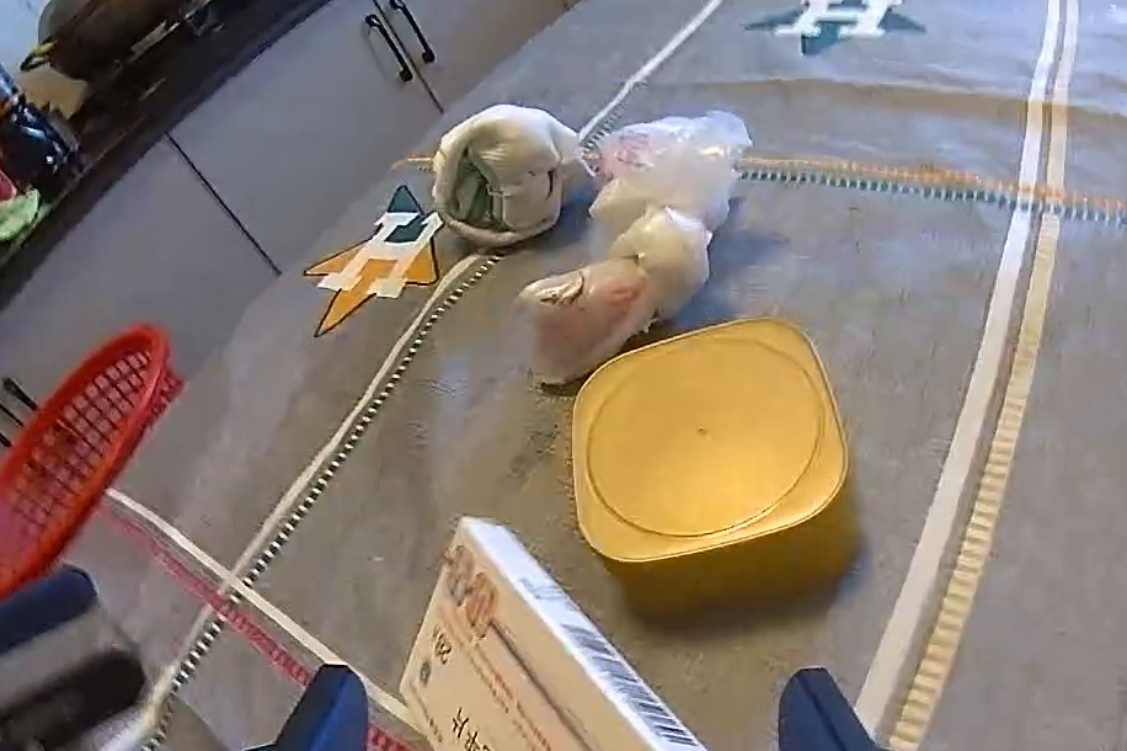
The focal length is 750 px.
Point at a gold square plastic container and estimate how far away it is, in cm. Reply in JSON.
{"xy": [710, 459], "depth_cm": 16.4}
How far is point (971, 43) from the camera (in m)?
0.28
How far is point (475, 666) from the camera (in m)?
0.15
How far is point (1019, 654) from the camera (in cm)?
13.8
